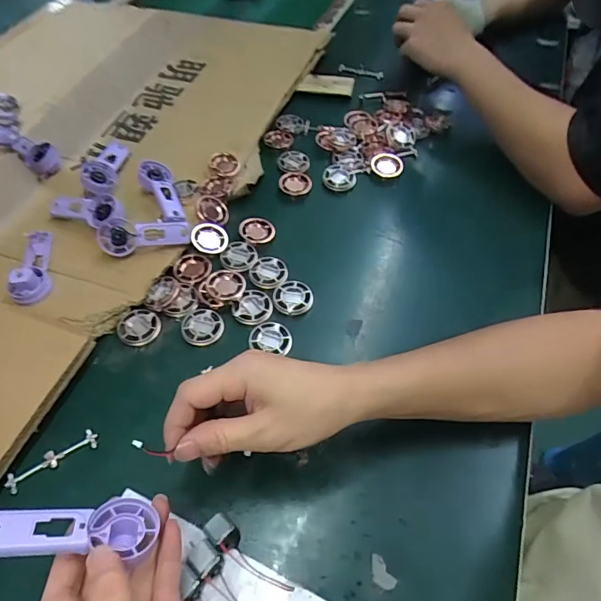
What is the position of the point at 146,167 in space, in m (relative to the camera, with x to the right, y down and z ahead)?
(-0.181, -0.156, 0.524)

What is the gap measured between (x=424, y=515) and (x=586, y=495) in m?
0.12

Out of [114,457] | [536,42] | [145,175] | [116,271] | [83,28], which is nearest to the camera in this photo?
[114,457]

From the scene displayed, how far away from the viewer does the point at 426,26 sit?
0.64 m

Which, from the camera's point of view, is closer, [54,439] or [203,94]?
[54,439]

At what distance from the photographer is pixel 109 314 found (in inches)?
17.27

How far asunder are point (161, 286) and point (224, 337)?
8.7 centimetres

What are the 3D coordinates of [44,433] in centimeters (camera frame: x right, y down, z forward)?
(-21.5, 11.2, 36.7)

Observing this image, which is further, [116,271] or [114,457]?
[116,271]

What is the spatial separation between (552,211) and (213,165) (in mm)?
409

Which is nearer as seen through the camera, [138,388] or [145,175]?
[138,388]

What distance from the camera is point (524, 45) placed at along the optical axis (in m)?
0.78

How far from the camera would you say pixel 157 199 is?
0.51 meters

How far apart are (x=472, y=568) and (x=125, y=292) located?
386mm

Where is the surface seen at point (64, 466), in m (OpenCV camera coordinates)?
(-0.193, 0.136, 0.357)

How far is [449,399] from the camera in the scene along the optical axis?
1.096 feet

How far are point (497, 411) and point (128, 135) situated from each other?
557mm

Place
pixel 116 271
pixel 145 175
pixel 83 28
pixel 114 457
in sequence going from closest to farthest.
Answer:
1. pixel 114 457
2. pixel 116 271
3. pixel 145 175
4. pixel 83 28

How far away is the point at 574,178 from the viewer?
518mm

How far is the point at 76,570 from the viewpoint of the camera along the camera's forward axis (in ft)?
0.82

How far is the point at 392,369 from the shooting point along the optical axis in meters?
0.32

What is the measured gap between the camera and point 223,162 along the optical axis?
22.02 inches

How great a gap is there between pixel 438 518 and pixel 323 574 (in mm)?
96
